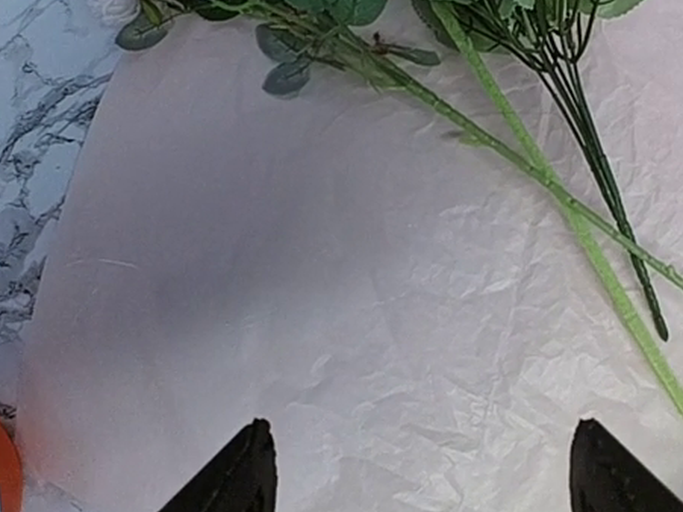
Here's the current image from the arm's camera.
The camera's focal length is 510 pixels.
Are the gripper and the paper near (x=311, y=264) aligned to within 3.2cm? no
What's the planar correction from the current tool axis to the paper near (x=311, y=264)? left by 5.5cm, down by 5.6cm
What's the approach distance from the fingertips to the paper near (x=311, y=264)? 15.1cm
